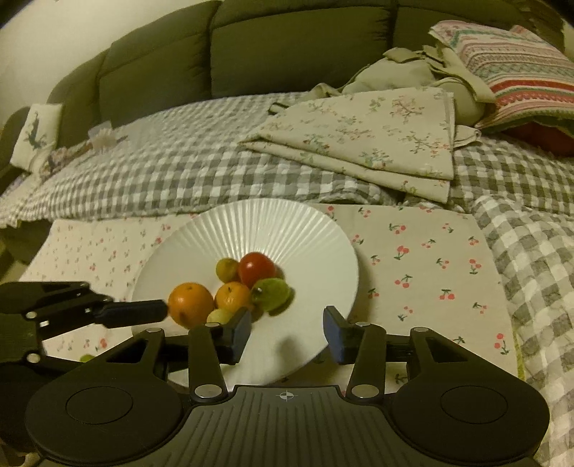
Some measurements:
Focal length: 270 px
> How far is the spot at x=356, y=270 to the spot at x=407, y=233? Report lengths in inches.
roughly 4 inches
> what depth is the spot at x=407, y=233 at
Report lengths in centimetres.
roughly 26 centimetres
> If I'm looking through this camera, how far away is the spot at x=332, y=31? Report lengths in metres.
roughly 0.55 metres
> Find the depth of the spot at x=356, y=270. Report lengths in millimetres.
roughly 207 millimetres
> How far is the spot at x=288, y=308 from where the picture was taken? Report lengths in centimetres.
roughly 23 centimetres
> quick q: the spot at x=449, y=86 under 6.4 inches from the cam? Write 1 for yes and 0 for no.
0
